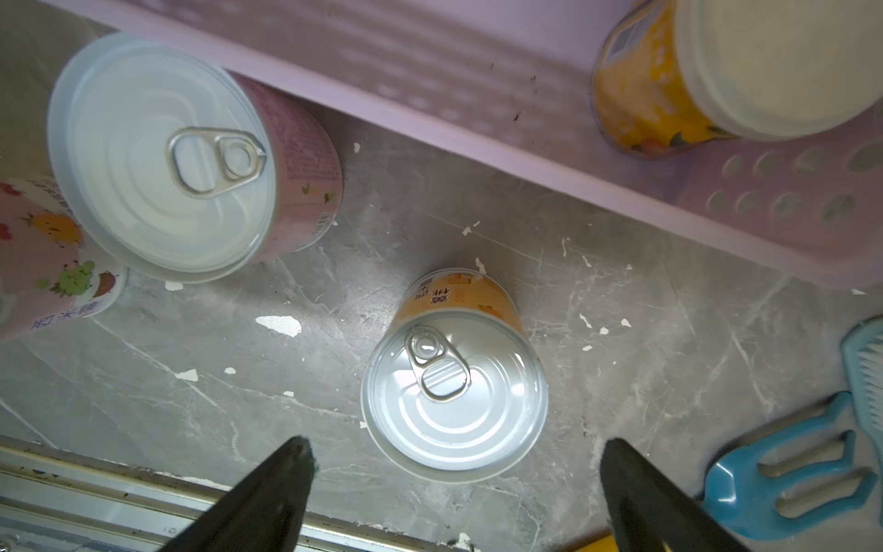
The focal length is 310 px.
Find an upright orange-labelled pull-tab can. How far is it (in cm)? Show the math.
Pixel: (454, 406)
Opposite edges: (363, 418), (530, 344)
Apparent size = sqrt((530 - 363)^2 + (418 - 344)^2) = 183 px
True size ≈ 7.5 cm
Distance from the camera = focal length * true size / apparent size = 310 * 7.5 / 183 = 12.7 cm
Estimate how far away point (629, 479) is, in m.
0.081
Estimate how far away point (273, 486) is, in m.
0.080
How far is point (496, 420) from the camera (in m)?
0.130
